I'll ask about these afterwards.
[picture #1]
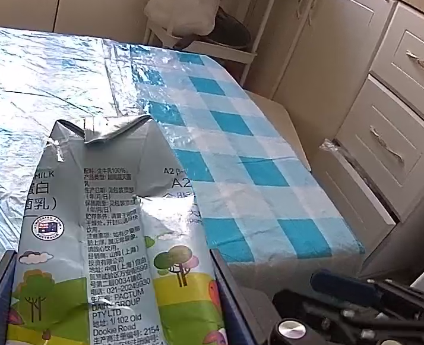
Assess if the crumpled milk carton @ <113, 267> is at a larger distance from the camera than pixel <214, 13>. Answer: No
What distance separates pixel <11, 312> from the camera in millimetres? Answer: 86
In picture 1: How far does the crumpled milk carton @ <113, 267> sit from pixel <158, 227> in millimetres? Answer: 20
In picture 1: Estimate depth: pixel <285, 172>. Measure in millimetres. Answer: 490
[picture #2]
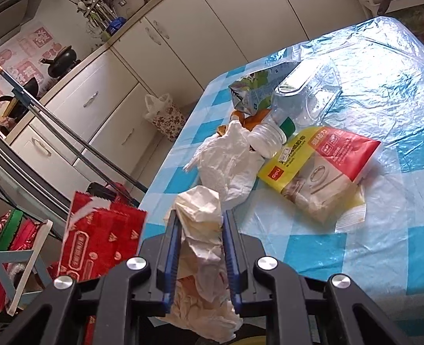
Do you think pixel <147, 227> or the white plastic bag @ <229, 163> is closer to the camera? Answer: white plastic bag @ <229, 163>
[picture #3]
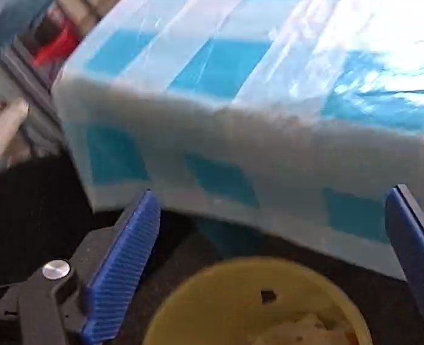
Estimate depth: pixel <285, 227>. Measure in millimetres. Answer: 294
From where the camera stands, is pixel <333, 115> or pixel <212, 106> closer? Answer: pixel <333, 115>
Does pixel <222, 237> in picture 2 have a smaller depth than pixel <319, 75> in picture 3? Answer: Yes
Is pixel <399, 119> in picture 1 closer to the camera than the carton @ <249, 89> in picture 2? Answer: No
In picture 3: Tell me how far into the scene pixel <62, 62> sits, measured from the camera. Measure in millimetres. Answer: 861
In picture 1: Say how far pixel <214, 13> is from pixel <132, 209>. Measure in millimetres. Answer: 1124
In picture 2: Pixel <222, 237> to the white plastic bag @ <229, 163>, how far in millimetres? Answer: 160
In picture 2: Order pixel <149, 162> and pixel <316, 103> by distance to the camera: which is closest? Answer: pixel <316, 103>
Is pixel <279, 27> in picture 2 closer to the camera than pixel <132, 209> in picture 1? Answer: No
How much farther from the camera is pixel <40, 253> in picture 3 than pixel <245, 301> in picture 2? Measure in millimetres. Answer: 232
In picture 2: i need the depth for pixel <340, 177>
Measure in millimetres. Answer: 203
